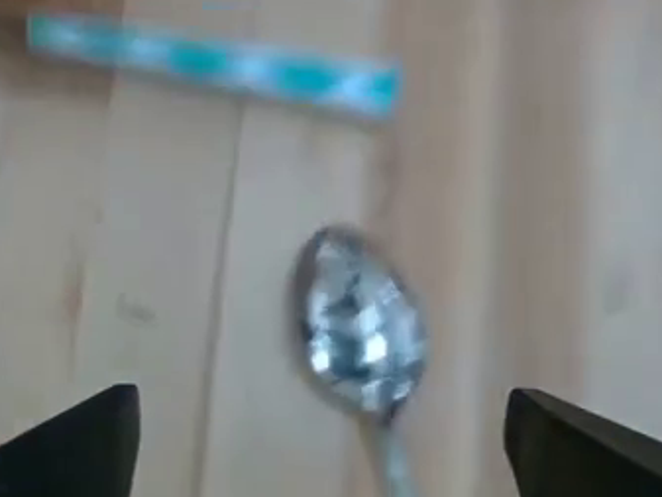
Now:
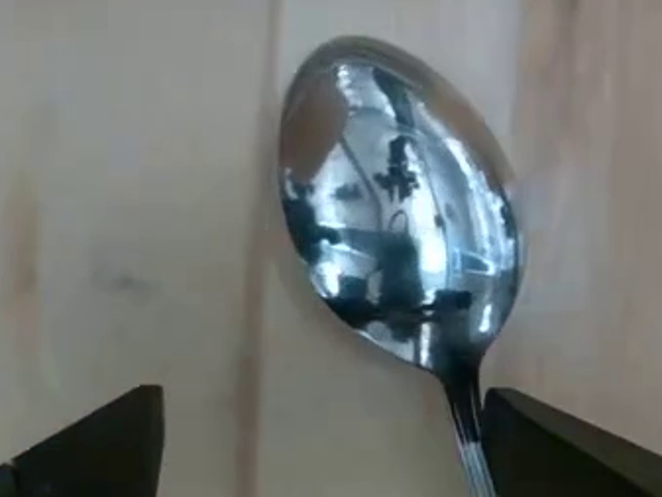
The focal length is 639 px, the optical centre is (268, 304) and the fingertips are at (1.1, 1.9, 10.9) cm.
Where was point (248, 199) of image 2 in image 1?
[212, 270]
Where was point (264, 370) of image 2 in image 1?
[216, 383]
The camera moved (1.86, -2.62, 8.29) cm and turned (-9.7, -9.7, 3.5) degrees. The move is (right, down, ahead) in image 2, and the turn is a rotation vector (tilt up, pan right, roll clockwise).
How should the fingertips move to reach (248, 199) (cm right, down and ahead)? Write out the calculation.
Same point in image 1: (212, 270)
Lens distortion: small
Without the rotation = (212, 270) rotated by (9.7, 9.7, -3.5) degrees = (315, 160)
Disparity in x = 315 - 248 = 67 px
Pixels from centre = 315 - 268 = 47 px
Depth = (focal length * move right - pixels from centre * move ahead) / disparity = (639 * 1.86 - 47 * 8.29) / 67 = (1188.54 - 389.63) / 67 = 798.91 / 67 = 11.9 cm
Right of the camera = (x - centre x) * depth / focal length = (248 - 268) * 11.9 / 639 = -0.4 cm
Down from the camera = (y - centre y) * depth / focal length = (199 - 304) * 11.9 / 639 = -2.0 cm
From the fingertips = (right, down, depth) - fingertips = (-0.4, -2.0, 11.9) - (1.1, 1.9, 10.9) = (-1.5, -3.9, 1.0) cm
If I closed now, would that point be between the fingertips? no
